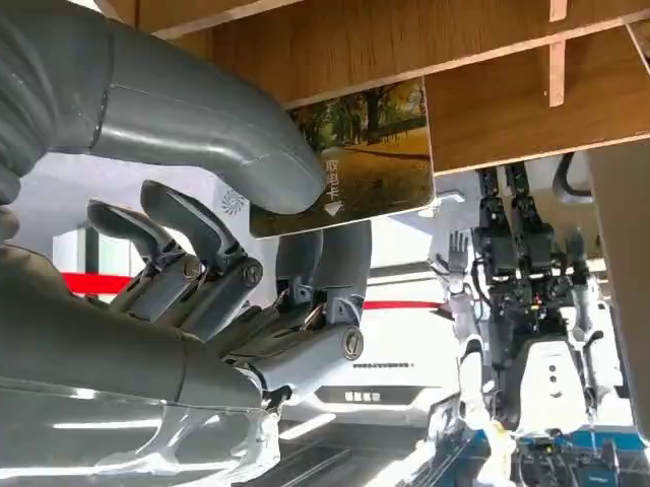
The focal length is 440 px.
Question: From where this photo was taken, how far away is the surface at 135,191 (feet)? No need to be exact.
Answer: 9 feet

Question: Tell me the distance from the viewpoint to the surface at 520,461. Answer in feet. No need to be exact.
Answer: 6 feet

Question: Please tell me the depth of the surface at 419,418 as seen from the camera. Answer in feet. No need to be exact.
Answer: 24 feet

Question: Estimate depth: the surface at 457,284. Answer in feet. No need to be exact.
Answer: 6 feet

